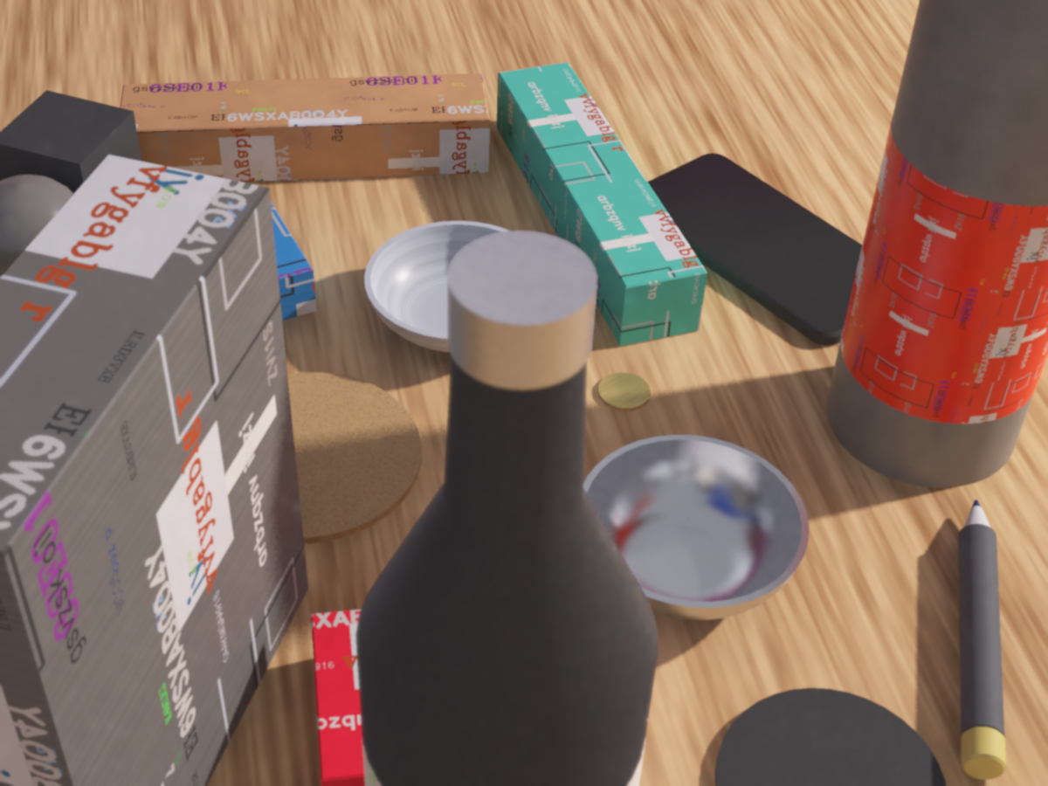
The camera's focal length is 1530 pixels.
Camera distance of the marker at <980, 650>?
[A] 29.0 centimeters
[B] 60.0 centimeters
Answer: B
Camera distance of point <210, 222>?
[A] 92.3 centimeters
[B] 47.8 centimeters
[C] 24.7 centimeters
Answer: B
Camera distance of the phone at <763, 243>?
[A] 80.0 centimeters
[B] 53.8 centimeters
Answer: A
